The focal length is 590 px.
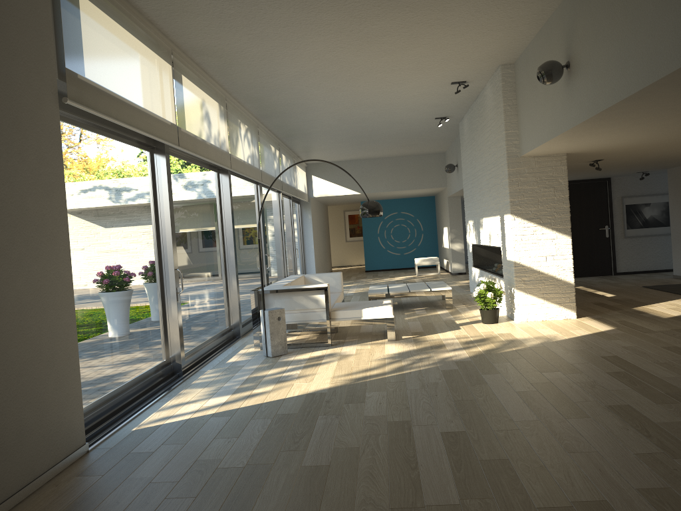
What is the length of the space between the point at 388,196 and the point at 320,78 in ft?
32.6

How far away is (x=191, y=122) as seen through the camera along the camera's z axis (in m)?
5.85

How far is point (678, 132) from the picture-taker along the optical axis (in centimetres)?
584

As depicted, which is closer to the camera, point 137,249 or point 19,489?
point 19,489

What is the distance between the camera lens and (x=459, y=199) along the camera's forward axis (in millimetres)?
14633

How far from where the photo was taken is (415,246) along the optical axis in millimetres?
18149

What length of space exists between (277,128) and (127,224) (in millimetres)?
5446

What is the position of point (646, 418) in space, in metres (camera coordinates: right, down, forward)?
(1.76, 0.98, 3.39)

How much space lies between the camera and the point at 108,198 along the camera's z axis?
449 centimetres

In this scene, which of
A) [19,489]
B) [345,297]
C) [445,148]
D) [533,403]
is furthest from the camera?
[445,148]

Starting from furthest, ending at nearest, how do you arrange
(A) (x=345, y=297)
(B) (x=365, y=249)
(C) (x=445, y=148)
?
(B) (x=365, y=249) → (C) (x=445, y=148) → (A) (x=345, y=297)

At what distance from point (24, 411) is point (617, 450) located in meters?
2.97

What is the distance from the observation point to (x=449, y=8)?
506 centimetres

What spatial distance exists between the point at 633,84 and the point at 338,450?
2939 millimetres

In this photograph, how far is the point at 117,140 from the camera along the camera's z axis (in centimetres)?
469

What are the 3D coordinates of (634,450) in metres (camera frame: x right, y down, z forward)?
(1.46, 1.01, 2.94)

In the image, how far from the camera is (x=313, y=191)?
1489 centimetres

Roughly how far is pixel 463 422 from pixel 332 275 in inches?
195

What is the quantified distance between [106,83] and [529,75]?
4324 mm

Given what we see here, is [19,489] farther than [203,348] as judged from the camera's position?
No

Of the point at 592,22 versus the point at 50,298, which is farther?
the point at 592,22

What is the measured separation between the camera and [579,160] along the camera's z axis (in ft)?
25.7

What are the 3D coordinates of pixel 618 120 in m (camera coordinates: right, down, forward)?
(2.29, -1.05, 4.85)
